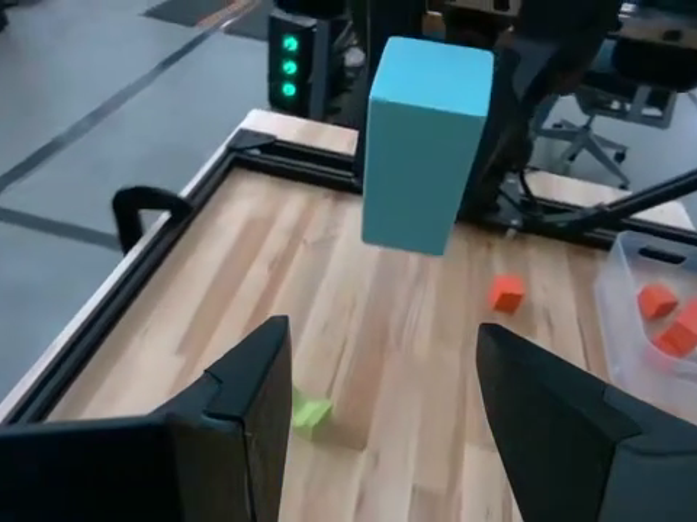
Based on the photo, the length of the cyan block is estimated at 0.06 m.
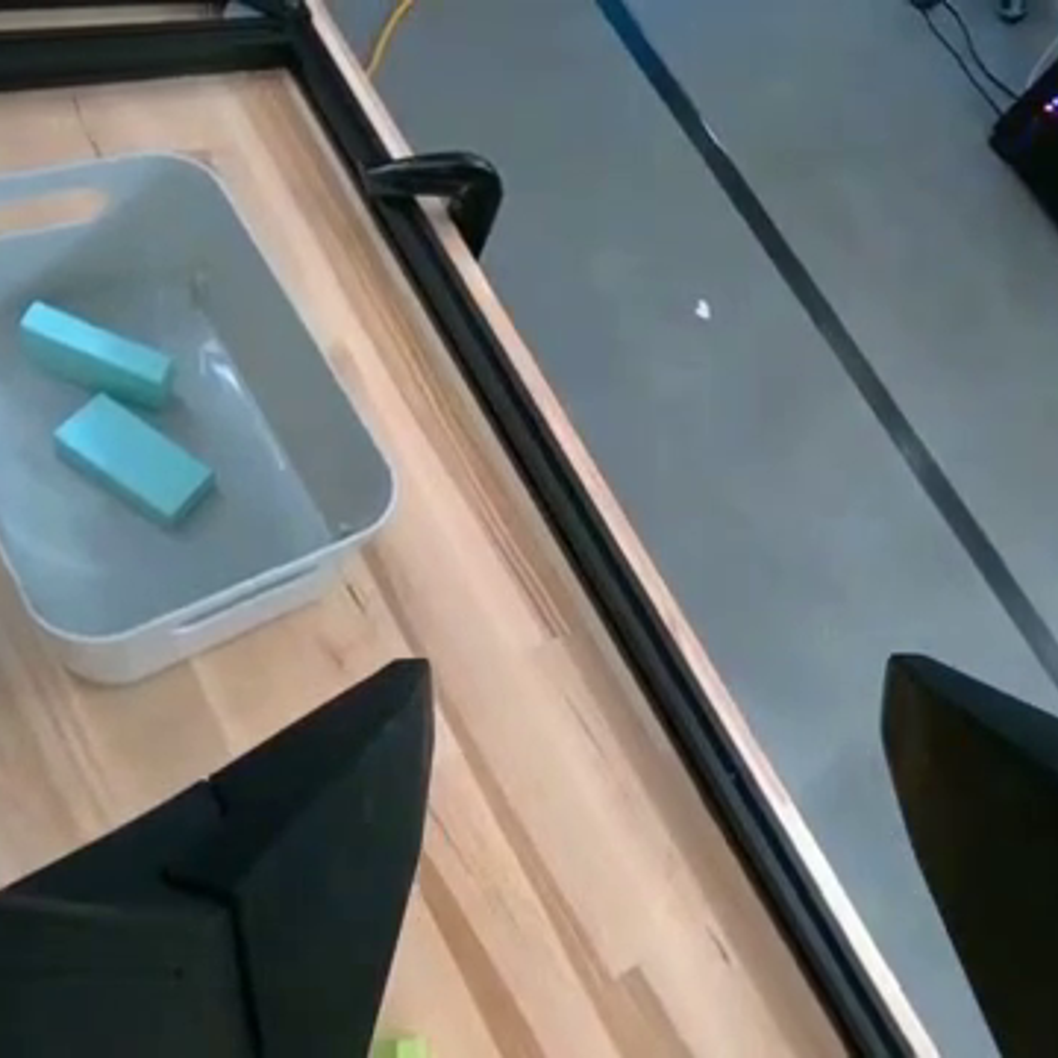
Based on the photo, the length of the small cyan block at (x=113, y=445) is estimated at 0.06 m.
